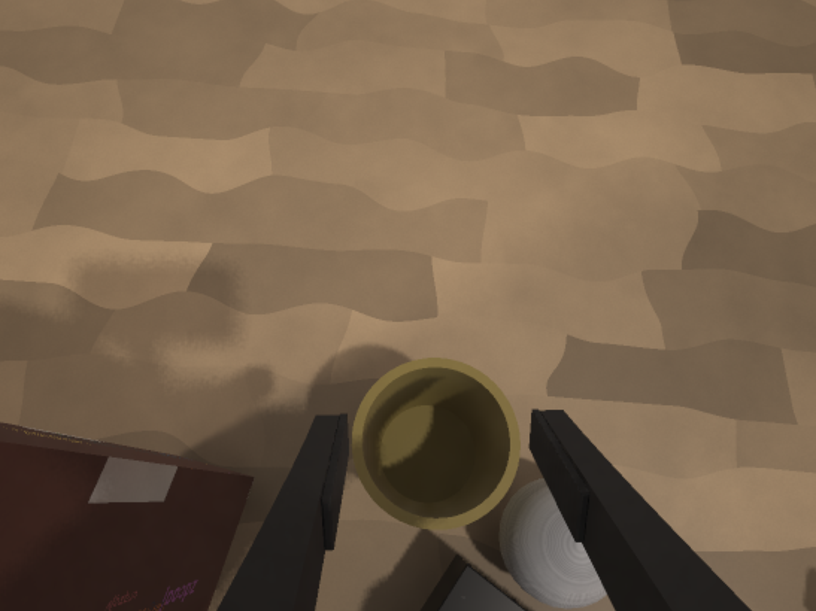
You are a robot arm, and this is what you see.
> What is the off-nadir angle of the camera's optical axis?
22°
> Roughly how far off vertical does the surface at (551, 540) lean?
66°
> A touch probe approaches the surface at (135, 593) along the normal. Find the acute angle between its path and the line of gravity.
90°
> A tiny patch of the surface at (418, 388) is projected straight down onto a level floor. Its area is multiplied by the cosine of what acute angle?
85°
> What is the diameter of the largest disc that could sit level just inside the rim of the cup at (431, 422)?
46 mm
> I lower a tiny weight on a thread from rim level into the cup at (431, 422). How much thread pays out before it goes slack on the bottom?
48 mm
